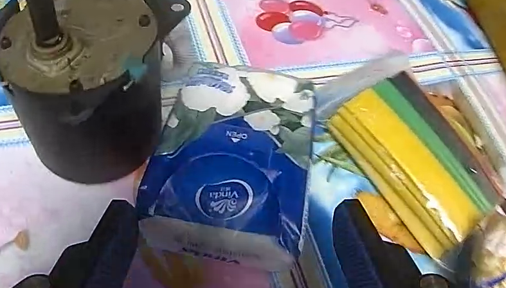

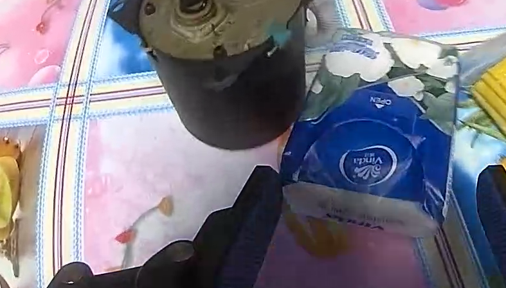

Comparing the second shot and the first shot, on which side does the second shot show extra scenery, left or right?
left
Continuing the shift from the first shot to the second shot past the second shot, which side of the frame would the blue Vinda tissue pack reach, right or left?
right
